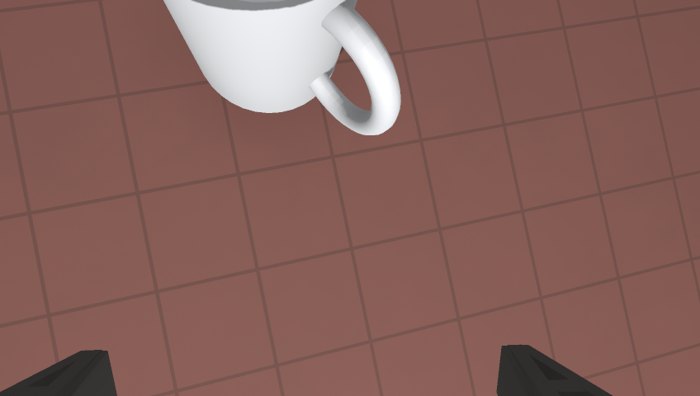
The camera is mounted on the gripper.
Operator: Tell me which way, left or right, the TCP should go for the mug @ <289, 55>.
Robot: Left
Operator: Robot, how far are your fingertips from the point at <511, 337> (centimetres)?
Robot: 16.9 centimetres
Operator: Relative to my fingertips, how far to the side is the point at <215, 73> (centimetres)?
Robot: 4.4 centimetres left
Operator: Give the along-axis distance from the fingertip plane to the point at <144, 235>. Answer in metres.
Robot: 0.113 metres
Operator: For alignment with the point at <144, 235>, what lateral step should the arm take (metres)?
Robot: 0.086 metres left
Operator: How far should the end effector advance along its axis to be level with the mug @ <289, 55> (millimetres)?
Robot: 74 millimetres
